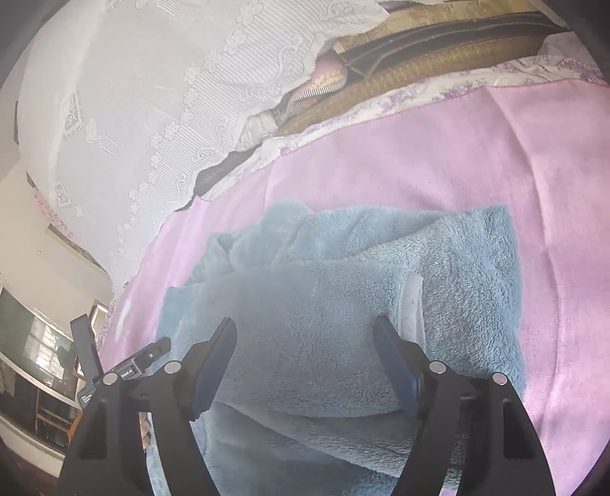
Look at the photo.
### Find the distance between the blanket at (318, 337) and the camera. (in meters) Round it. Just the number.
0.12

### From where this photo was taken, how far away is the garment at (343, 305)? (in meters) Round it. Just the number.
0.12

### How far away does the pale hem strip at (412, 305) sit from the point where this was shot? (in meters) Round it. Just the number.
0.09

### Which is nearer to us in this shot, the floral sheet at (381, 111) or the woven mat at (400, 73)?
floral sheet

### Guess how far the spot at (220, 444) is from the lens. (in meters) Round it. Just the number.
0.13

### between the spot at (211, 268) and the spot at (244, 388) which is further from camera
spot at (211, 268)

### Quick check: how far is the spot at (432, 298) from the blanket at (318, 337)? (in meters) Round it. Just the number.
0.06

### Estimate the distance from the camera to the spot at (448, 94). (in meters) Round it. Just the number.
0.15

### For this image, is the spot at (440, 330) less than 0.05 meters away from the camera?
no

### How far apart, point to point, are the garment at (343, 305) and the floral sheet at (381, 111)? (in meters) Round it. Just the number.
0.20

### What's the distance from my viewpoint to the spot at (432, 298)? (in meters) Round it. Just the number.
0.09

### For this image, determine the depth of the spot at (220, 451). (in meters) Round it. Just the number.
0.12

